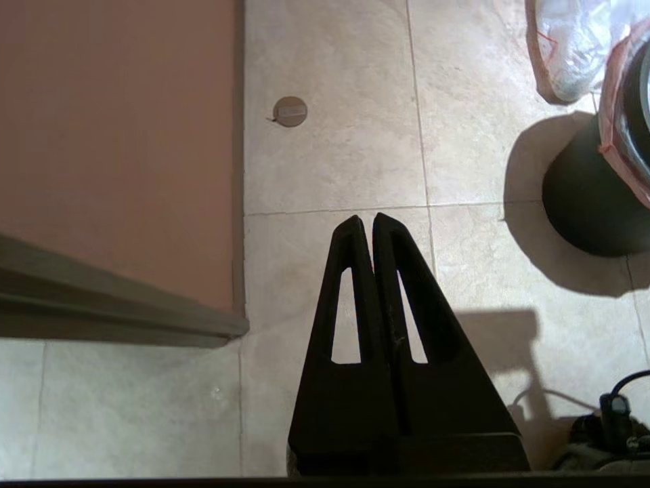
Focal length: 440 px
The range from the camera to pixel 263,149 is 30.3 in.
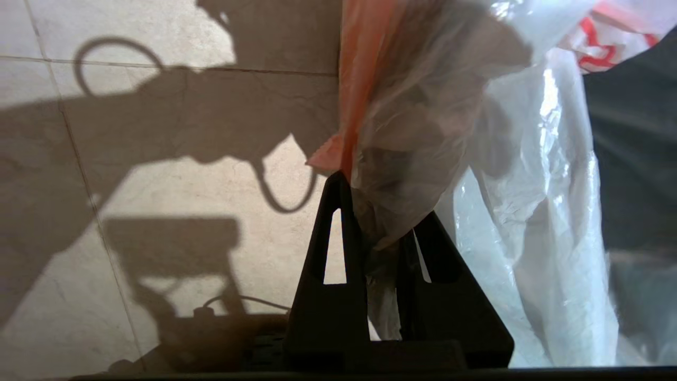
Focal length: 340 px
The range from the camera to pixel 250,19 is 12.6 in.
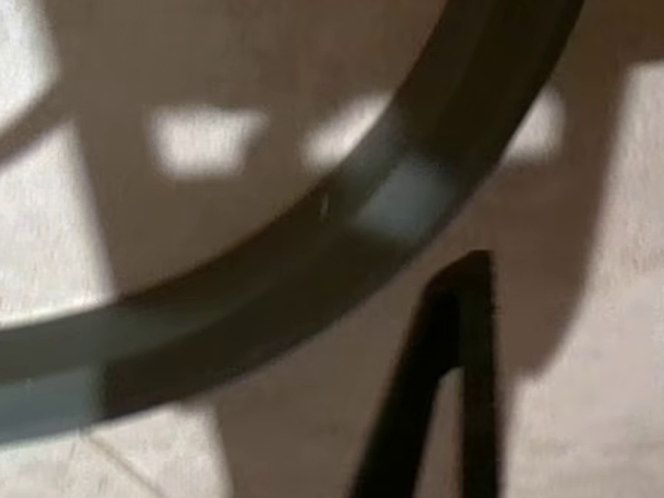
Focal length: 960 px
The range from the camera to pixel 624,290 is 8.7 in.
